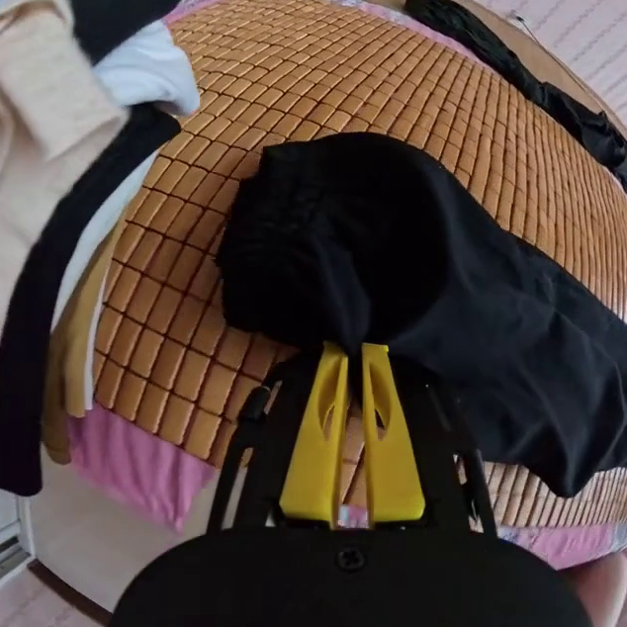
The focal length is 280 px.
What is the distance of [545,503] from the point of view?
0.755 ft

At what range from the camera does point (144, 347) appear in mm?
239

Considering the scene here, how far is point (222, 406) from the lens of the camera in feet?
0.772

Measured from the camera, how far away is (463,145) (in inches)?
13.76

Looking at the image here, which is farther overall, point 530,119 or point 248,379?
point 530,119

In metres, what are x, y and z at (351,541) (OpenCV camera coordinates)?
(0.006, 0.046, 0.044)

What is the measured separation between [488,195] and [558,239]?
0.161 metres

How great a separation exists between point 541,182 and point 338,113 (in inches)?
14.88

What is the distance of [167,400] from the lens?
0.759 ft

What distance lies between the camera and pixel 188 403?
23.2 centimetres

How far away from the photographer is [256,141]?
0.996 ft

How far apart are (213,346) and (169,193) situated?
7.00 inches

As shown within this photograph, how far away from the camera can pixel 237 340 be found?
25.0 cm

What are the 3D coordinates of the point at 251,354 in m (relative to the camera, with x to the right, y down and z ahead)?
(-0.056, 0.036, 0.248)

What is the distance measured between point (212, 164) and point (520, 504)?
1.828 ft

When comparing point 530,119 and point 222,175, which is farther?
point 530,119

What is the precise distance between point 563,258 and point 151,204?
0.581 meters

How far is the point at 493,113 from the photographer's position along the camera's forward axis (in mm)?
397

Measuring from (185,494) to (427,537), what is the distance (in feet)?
0.852

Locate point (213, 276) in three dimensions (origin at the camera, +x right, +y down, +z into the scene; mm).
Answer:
(-96, -36, 259)

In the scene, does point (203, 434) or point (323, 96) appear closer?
point (203, 434)
